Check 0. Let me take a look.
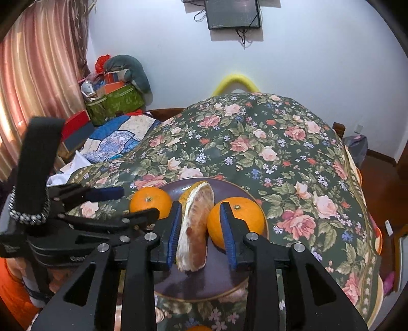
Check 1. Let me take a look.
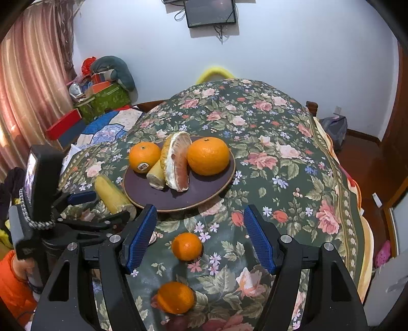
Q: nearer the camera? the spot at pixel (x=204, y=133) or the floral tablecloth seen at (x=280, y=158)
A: the floral tablecloth seen at (x=280, y=158)
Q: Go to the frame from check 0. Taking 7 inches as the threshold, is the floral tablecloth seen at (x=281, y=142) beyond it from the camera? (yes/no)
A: yes
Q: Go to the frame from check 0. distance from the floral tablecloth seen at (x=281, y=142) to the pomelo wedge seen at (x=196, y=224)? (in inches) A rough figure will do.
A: 12 inches
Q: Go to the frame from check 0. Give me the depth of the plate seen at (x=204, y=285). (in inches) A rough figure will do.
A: 5 inches
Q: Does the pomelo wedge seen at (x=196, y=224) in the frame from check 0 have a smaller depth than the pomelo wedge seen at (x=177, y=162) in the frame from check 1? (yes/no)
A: yes
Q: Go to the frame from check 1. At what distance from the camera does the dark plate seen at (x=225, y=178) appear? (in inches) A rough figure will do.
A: 9 inches
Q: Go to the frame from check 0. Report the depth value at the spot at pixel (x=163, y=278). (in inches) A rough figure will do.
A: 6 inches
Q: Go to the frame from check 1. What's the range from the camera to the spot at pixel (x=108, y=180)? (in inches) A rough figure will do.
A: 9 inches
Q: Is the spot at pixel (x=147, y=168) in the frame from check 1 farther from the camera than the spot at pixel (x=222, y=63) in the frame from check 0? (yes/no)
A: no
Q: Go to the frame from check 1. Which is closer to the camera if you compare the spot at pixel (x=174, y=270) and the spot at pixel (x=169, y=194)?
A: the spot at pixel (x=174, y=270)
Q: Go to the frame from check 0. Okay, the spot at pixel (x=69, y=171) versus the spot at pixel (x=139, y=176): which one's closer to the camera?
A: the spot at pixel (x=139, y=176)
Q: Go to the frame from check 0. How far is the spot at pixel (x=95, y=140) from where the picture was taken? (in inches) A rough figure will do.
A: 31 inches
